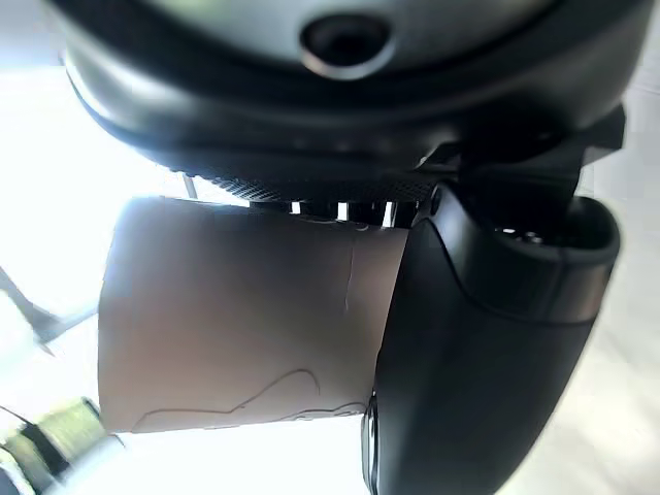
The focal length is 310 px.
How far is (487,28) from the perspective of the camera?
0.04 metres

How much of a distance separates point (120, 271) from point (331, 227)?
54 mm

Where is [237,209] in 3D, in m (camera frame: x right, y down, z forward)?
(-0.029, -0.014, 0.083)

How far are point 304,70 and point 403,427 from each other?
7.1cm

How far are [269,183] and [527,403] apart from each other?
0.231ft

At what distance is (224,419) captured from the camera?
0.08 m

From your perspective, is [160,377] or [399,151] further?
[160,377]

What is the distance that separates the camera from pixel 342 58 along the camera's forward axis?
4.5 centimetres

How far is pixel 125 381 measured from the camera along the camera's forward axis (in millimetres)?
76

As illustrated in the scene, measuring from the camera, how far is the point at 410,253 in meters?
0.07

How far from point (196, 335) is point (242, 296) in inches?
0.59

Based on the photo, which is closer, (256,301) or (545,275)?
(545,275)

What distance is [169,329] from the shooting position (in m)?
0.08

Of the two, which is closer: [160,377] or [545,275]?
[545,275]

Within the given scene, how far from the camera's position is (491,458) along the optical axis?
0.07 meters

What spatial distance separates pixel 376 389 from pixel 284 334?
0.03 m

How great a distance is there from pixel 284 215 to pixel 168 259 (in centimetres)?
3.1

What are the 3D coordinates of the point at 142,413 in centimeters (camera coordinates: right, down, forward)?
(-5.0, 3.8, 7.8)

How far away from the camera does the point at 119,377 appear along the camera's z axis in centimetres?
7.6

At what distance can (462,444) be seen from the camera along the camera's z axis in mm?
65

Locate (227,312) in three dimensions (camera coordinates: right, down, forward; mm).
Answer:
(-31, 14, 81)
